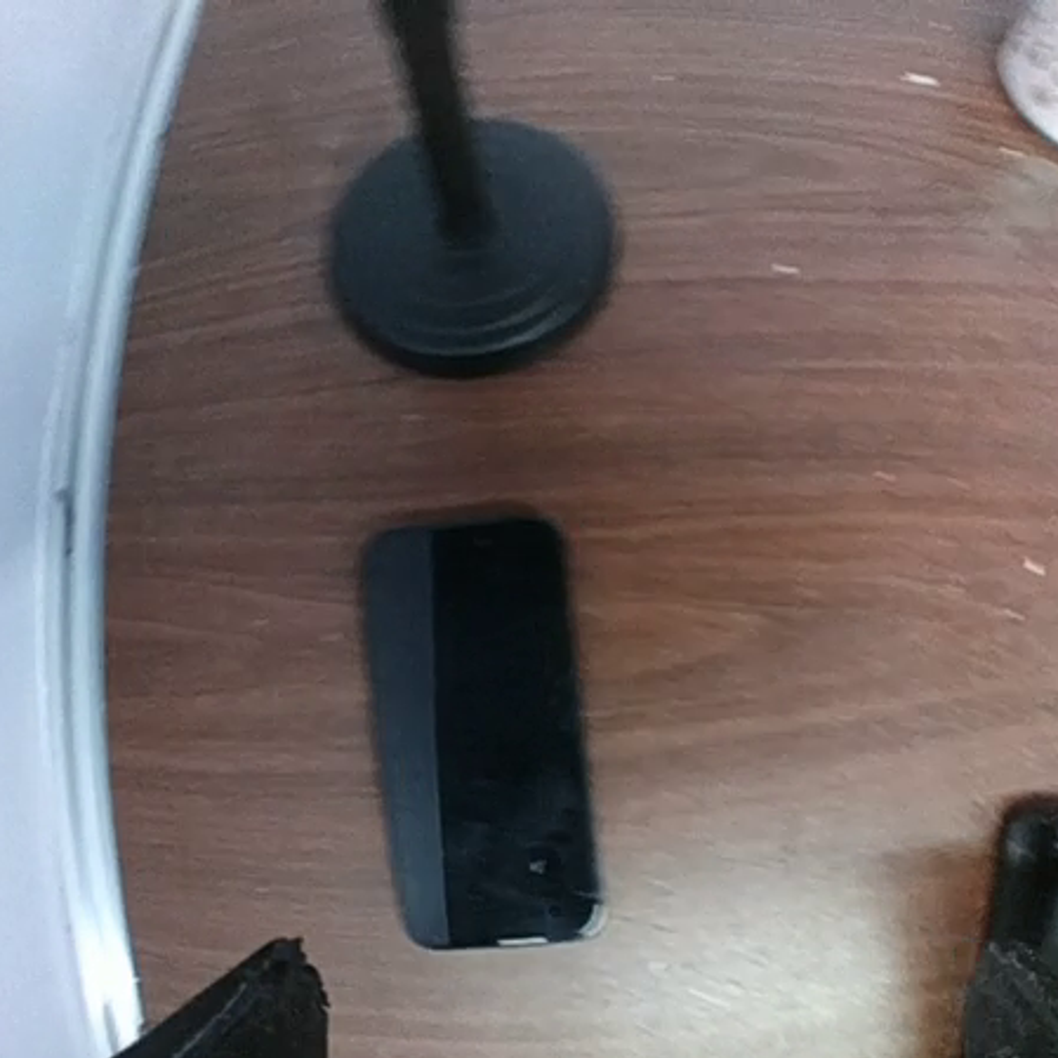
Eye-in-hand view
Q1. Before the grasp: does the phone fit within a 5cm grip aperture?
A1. No.

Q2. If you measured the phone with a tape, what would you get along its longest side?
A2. 14.5cm end to end.

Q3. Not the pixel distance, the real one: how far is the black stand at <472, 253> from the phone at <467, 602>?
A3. About 12.8cm.

